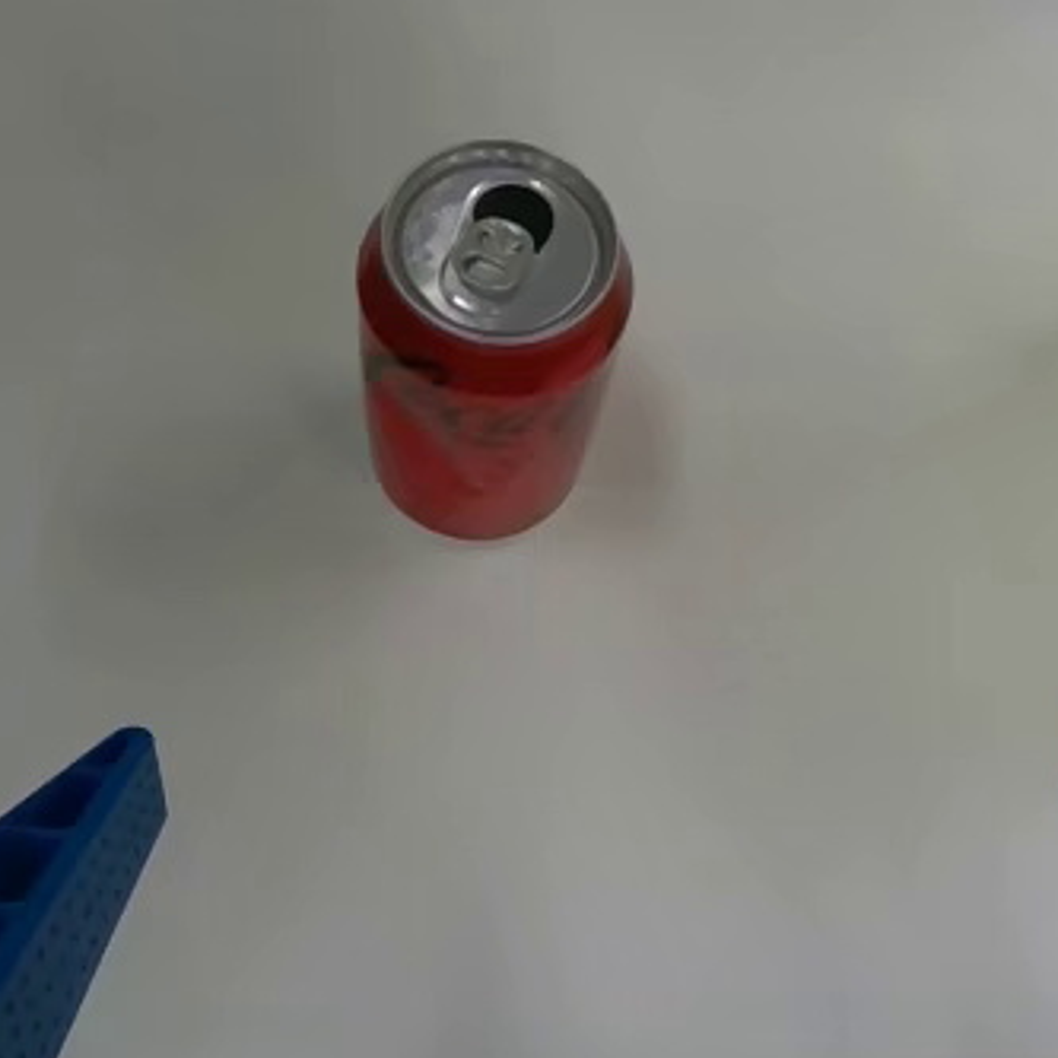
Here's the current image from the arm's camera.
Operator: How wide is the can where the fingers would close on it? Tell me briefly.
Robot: Close to 6.0 cm.
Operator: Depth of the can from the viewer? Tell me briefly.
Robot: The camera is 27.9 cm from the can.
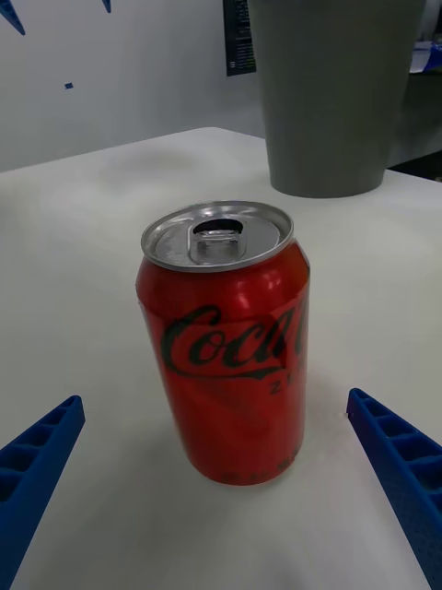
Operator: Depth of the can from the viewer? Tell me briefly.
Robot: The camera is 11.1 cm from the can.
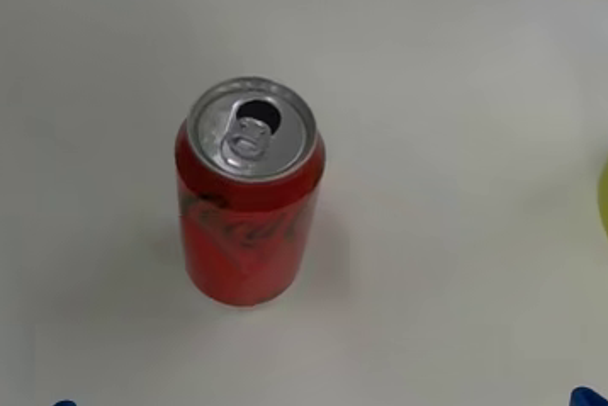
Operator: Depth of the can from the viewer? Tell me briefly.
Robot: The camera is 26.9 cm from the can.
